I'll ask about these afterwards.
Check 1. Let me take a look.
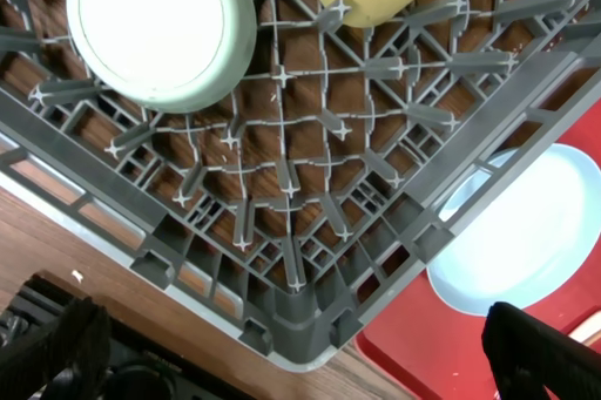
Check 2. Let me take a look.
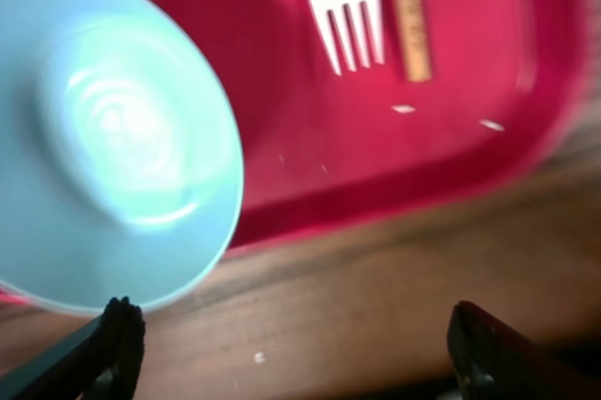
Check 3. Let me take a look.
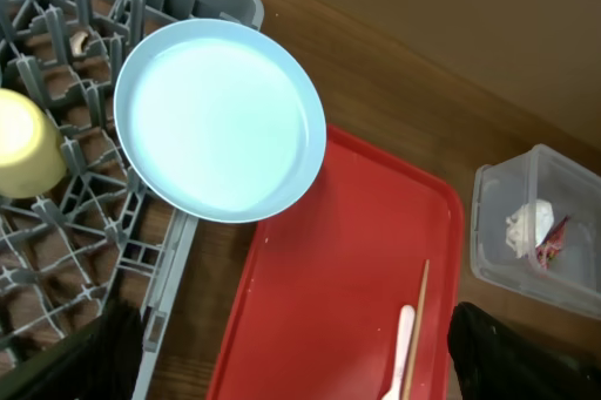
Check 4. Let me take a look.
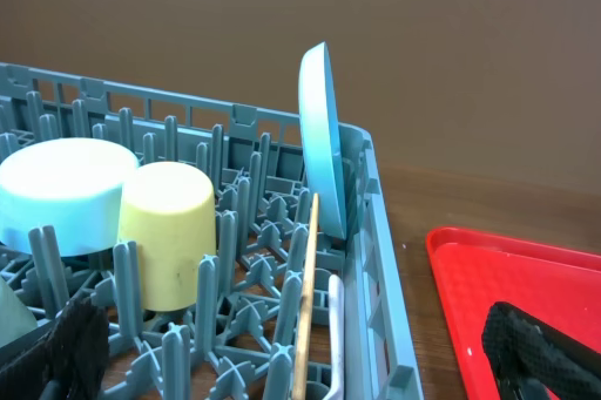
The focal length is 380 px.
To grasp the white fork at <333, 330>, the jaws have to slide right.
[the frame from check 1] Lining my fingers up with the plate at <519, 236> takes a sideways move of 8.9 inches right.
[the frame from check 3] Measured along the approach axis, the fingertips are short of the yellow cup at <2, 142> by 6.9 inches.
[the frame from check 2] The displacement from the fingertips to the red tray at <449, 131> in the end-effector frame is 2.5 inches right, 1.0 inches up and 3.1 inches forward.
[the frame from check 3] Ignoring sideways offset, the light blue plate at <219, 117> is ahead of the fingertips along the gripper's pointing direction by 10.4 inches.
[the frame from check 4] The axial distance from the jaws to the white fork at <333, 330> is 5.4 inches.
